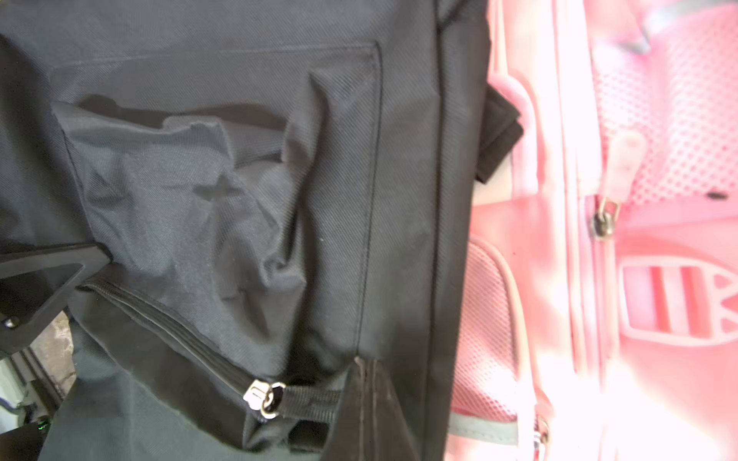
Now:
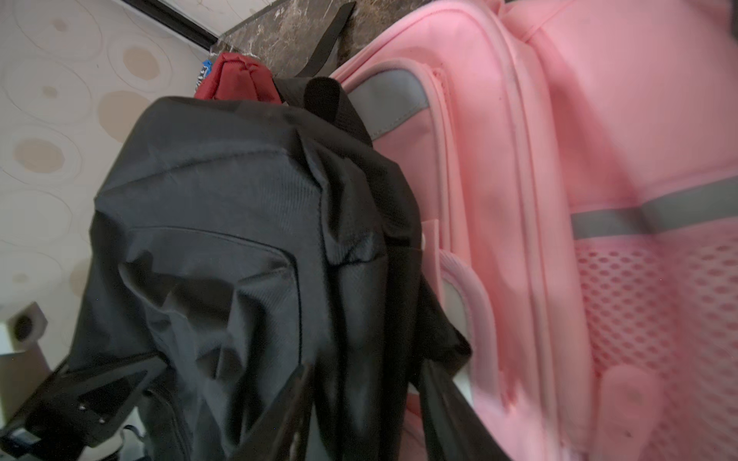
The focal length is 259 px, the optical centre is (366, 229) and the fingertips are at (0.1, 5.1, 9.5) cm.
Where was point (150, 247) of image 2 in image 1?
[104, 88]
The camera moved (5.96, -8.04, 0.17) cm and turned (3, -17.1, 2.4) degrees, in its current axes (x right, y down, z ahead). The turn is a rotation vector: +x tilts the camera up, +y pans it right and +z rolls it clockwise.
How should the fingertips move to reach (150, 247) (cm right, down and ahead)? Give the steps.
In image 1: (104, 88)
Lens distortion: small
Corrected for the turn = (104, 88) rotated by (-3, 17.1, -2.4) degrees = (227, 138)
Parallax in y = 138 - 247 = -109 px
Pixels from centre = 138 - 229 = -91 px
Depth = (focal length × move down - pixels from centre × move ahead) / parallax = (259 × (-8.04) - (-91) × 0.17) / (-109) = (-2082.36 - (-15.47)) / (-109) = -2066.89 / (-109) = 19.0 cm
Right of the camera = (x - centre x) × depth / focal length = (150 - 366) × 19.0 / 259 = -15.8 cm
Down from the camera = (y - centre y) × depth / focal length = (247 - 229) × 19.0 / 259 = 1.3 cm
Offset = (right, down, depth) - fingertips = (-15.8, 1.3, 19.0) - (0.1, 5.1, 9.5) = (-15.9, -3.8, 9.5) cm
If I closed now, would that point be between the fingertips? no
